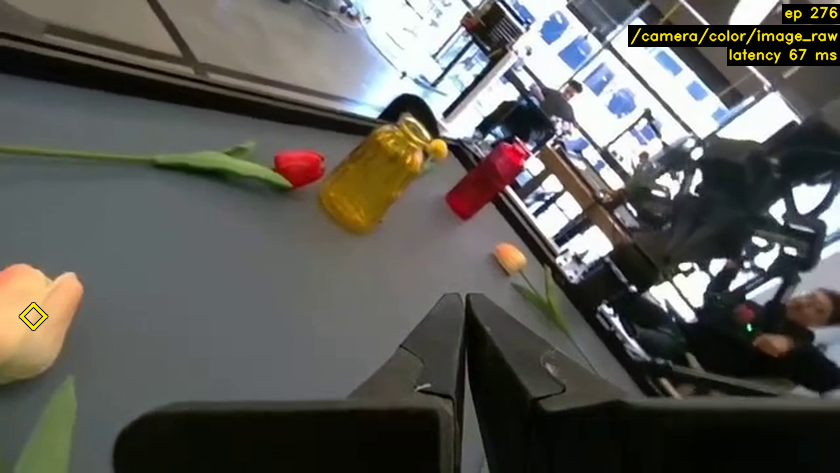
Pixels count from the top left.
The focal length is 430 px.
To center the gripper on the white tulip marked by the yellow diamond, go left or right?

Left

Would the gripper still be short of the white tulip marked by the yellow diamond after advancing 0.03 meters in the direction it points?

Yes

